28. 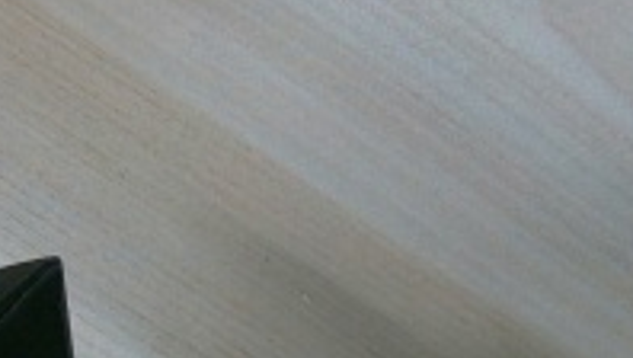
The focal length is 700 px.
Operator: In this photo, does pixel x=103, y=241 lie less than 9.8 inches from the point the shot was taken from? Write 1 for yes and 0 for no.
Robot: 1
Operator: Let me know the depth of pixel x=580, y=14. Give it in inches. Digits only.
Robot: 5.4
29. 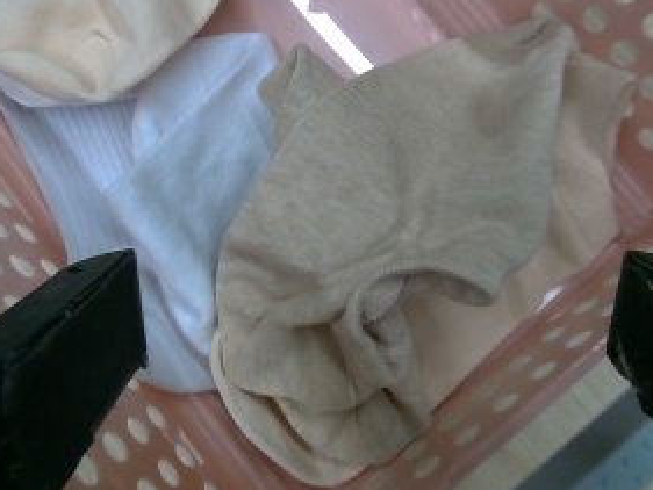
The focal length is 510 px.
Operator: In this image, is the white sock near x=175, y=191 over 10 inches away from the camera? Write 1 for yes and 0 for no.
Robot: 0
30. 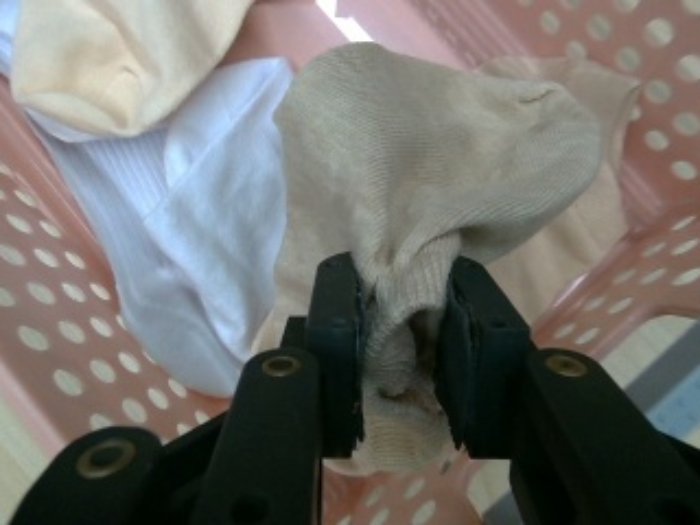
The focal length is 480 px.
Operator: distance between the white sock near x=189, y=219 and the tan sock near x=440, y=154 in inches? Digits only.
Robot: 3.5
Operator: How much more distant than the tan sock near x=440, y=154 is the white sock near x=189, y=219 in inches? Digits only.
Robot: 1.8
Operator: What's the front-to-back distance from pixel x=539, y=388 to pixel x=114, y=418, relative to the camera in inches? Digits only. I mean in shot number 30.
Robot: 2.5
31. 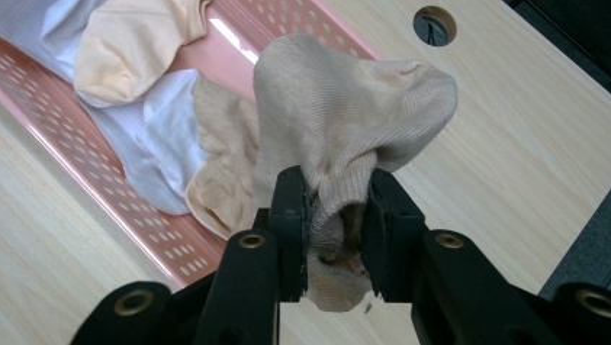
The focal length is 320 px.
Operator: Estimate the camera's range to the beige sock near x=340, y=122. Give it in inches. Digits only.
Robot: 4.3
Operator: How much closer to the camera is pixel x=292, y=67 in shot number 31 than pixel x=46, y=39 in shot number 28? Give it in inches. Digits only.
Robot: 1.5
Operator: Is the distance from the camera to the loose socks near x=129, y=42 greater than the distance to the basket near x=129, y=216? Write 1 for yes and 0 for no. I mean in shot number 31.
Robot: 1
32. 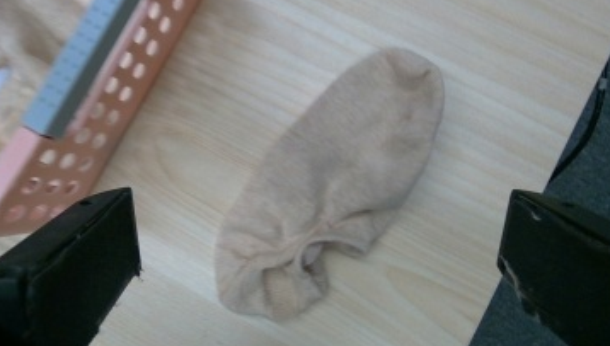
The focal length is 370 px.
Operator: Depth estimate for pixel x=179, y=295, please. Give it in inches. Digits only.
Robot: 8.3
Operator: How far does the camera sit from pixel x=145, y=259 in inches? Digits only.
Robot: 8.4
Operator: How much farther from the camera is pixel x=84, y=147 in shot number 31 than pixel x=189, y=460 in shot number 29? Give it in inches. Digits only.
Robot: 3.1
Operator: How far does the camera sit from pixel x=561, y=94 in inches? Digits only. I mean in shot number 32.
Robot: 8.7
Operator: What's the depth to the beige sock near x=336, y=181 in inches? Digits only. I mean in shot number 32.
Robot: 8.5
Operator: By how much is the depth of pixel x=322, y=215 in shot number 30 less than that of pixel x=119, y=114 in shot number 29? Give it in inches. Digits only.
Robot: 2.5
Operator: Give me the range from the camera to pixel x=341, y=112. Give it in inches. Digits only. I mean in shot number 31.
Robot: 4.3
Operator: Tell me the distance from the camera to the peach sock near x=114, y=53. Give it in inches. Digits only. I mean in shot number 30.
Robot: 6.8
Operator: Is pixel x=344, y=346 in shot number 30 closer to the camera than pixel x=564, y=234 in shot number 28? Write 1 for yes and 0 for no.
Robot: 1
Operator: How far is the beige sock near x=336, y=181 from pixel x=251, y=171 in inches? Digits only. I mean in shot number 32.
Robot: 2.0
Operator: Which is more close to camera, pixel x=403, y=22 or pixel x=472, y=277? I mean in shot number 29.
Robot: pixel x=472, y=277
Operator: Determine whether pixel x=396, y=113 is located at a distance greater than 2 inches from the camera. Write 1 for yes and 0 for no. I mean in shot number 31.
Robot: 1
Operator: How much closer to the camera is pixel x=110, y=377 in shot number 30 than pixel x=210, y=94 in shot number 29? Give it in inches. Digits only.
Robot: 1.2
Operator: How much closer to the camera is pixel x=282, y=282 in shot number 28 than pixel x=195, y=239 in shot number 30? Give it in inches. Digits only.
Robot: 1.1
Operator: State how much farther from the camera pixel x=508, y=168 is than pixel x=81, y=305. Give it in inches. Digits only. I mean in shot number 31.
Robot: 2.3
